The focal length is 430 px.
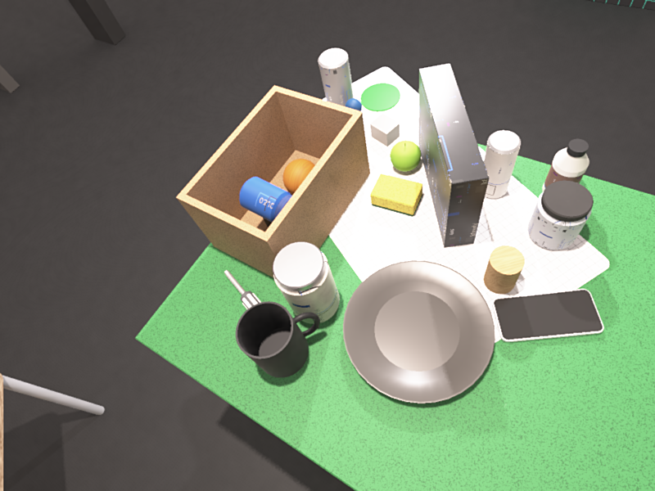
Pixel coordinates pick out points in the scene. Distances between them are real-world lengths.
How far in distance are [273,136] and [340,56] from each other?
23.4 centimetres

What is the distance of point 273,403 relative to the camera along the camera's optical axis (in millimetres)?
713

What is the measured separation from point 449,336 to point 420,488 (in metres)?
0.229

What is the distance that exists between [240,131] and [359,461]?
23.44 inches

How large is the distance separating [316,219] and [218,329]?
27.0 centimetres

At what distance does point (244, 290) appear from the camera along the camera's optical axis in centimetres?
81.2

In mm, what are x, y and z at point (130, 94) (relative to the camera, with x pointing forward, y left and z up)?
(2350, 1064, 817)

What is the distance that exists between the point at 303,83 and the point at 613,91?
136.3 cm

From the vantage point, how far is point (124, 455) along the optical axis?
138.6 centimetres

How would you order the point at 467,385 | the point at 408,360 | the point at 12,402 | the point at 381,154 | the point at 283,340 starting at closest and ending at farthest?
the point at 467,385
the point at 408,360
the point at 283,340
the point at 381,154
the point at 12,402

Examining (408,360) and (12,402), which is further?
(12,402)

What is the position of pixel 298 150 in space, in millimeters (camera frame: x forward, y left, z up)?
(985, 66, 214)

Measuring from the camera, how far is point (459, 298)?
738mm

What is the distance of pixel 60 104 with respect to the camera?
2.413 m

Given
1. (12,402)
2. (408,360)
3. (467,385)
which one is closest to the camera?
(467,385)

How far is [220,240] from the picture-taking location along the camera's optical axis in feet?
2.709

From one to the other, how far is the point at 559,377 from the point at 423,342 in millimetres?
206

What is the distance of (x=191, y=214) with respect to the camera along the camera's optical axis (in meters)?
0.788

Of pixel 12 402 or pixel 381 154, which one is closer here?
pixel 381 154

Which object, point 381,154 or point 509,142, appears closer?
point 509,142

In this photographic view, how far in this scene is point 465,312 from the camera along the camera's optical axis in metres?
0.726

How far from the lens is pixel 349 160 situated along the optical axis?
809 mm

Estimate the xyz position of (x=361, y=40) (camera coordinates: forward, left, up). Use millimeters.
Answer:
(2252, -176, 1062)
